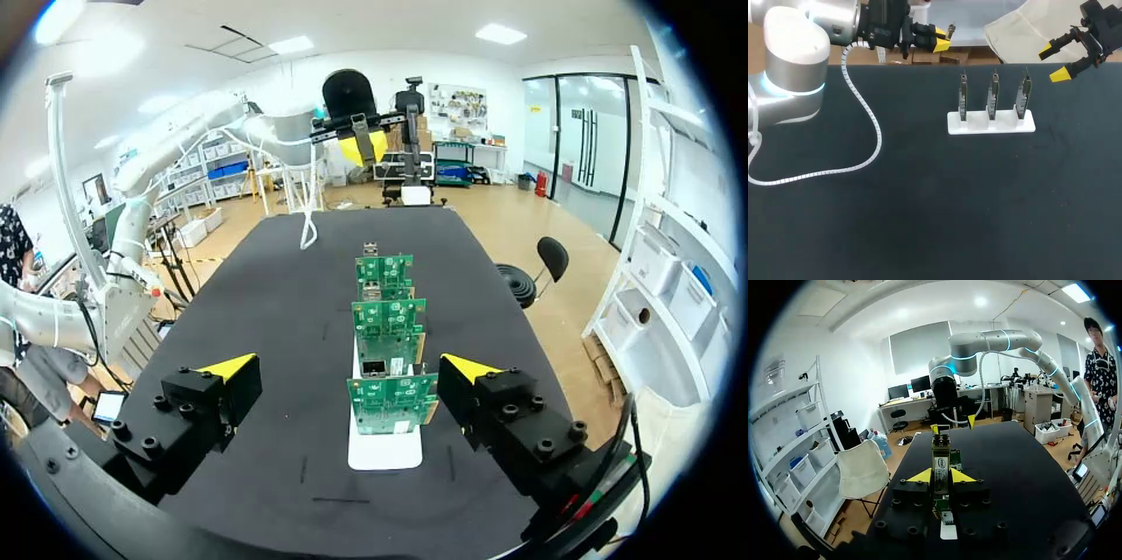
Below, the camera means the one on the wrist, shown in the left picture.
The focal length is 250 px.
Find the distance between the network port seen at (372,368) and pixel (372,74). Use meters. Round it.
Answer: 4.5
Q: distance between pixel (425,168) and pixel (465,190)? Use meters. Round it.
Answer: 0.8
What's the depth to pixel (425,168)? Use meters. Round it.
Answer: 3.3
